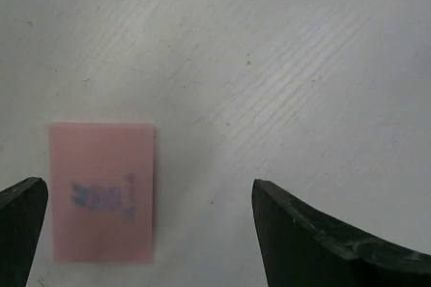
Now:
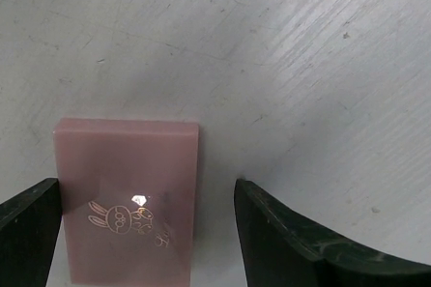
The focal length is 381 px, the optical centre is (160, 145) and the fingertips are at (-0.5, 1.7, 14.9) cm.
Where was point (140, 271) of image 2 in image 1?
[112, 245]
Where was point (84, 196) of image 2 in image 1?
[69, 182]
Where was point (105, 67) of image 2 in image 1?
[89, 84]
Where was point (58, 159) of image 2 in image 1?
[50, 154]
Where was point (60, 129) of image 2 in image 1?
[53, 130]
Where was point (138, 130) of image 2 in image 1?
[112, 128]
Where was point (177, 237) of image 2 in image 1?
[140, 212]
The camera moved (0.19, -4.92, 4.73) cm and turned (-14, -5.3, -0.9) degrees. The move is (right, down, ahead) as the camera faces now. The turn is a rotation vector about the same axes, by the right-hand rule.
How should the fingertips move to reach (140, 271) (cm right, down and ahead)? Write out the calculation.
In image 1: (112, 245)
Lens distortion: small
Corrected for the turn = (112, 245) rotated by (14, 5.3, 0.9) degrees = (148, 149)
Parallax in y = 149 - 271 = -122 px
Pixels from centre = 149 - 145 = 4 px
Depth = (focal length * move down - pixels from centre * move ahead) / parallax = (381 * (-4.92) - 4 * 4.73) / (-122) = (-1874.52 - 18.92) / (-122) = -1893.44 / (-122) = 15.5 cm
Right of the camera = (x - centre x) * depth / focal length = (140 - 160) * 15.5 / 381 = -0.8 cm
Down from the camera = (y - centre y) * depth / focal length = (271 - 145) * 15.5 / 381 = 5.1 cm
From the fingertips = (right, down, depth) - fingertips = (-0.8, 5.1, 15.5) - (-0.5, 1.7, 14.9) = (-0.3, 3.4, 0.6) cm
Between the fingers? no
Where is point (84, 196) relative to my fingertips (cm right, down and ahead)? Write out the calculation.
In image 1: (69, 182)
Lens distortion: small
Corrected for the turn = (69, 182) rotated by (14, 5.3, 0.9) degrees = (105, 87)
Parallax in y = 87 - 196 = -109 px
Pixels from centre = 87 - 145 = -58 px
Depth = (focal length * move down - pixels from centre * move ahead) / parallax = (381 * (-4.92) - (-58) * 4.73) / (-109) = (-1874.52 - (-274.34)) / (-109) = -1600.18 / (-109) = 14.7 cm
Right of the camera = (x - centre x) * depth / focal length = (84 - 160) * 14.7 / 381 = -2.9 cm
Down from the camera = (y - centre y) * depth / focal length = (196 - 145) * 14.7 / 381 = 2.0 cm
From the fingertips = (right, down, depth) - fingertips = (-2.9, 2.0, 14.7) - (-0.5, 1.7, 14.9) = (-2.4, 0.3, -0.2) cm
Between the fingers? maybe
